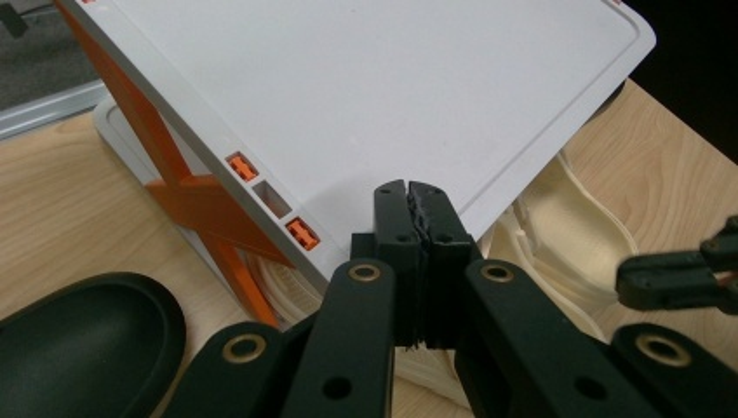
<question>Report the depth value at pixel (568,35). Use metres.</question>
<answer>Roughly 0.188 m.</answer>
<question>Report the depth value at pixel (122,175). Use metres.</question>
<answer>Roughly 0.277 m.</answer>
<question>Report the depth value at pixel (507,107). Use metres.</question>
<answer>Roughly 0.151 m.</answer>
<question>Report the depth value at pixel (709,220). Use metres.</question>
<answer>Roughly 0.411 m.</answer>
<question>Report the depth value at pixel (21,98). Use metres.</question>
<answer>Roughly 0.971 m.</answer>
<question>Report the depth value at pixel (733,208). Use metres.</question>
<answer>Roughly 0.432 m.</answer>
